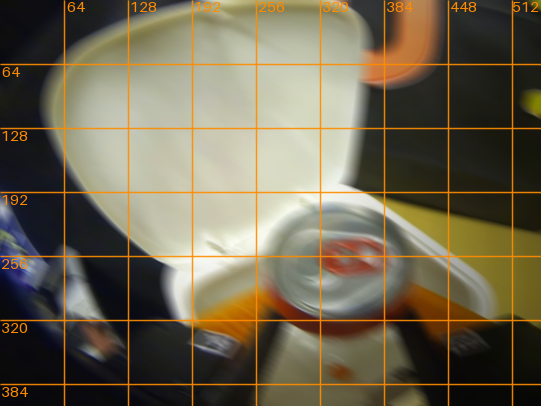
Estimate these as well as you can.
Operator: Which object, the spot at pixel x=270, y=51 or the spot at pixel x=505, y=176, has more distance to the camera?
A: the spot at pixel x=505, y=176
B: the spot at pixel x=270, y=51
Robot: A
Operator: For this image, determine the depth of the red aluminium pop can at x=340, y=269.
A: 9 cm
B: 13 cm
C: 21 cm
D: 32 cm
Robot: A
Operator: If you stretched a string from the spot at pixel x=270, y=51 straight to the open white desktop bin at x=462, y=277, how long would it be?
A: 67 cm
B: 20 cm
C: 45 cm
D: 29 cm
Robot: B
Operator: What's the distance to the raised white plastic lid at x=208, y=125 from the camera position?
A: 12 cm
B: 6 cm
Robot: A
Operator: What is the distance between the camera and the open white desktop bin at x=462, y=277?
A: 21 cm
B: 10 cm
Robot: B
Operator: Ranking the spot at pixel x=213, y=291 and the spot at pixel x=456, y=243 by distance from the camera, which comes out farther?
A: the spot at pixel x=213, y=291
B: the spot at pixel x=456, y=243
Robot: B
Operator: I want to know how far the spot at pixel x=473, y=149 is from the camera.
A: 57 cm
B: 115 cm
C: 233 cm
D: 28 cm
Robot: D
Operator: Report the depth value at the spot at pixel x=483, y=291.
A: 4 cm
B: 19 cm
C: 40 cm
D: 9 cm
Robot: D
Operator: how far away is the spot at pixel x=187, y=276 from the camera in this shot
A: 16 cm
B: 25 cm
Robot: A
